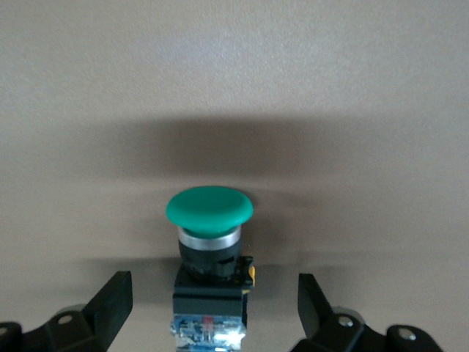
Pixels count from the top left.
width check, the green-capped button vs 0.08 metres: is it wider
No
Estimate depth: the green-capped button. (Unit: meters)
Approx. 0.125 metres
